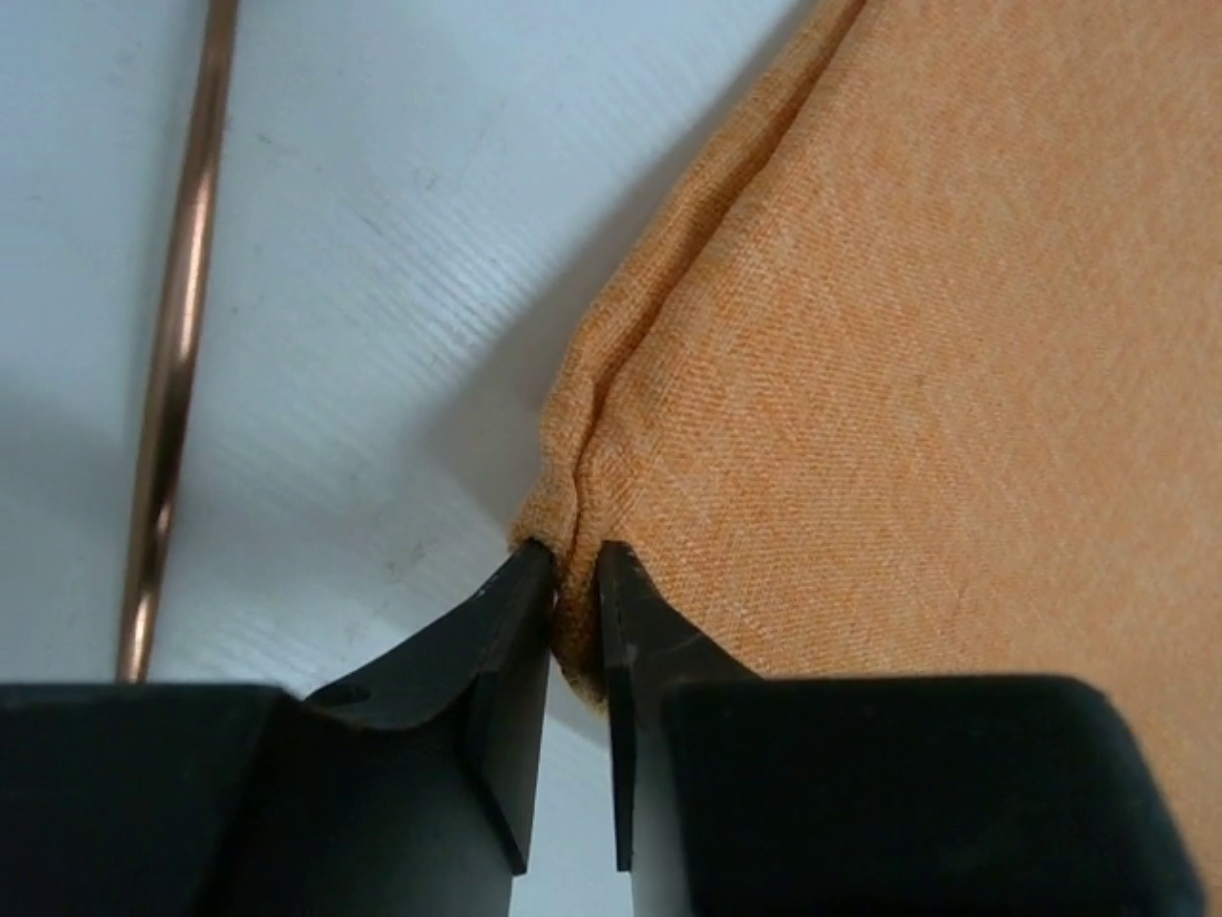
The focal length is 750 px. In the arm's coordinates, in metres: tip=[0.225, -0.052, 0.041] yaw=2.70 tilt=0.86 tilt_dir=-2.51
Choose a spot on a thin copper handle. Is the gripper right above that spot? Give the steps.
Thin copper handle: at (182, 344)
Spot straight below the gripper: (567, 540)
Offset right in the picture ~ -0.068 m
Offset up in the picture ~ 0.041 m
Picture right, in the arm's axes = (cos(yaw), sin(yaw)) = (cos(2.70), sin(2.70)) = (-0.904, 0.427)
Picture up, in the arm's axes = (-sin(yaw), cos(yaw)) = (-0.427, -0.904)
Move = offset right * picture right + offset up * picture up = -0.068 * (-0.904, 0.427) + 0.041 * (-0.427, -0.904) = (0.044, -0.066) m
Goal = tip + move = (0.225, -0.052) + (0.044, -0.066) = (0.269, -0.118) m
Length of the move = sqrt(0.044**2 + (-0.066)**2) = 0.079 m
Lined up (within 0.02 m)? 0.079 >= 0.02, so no
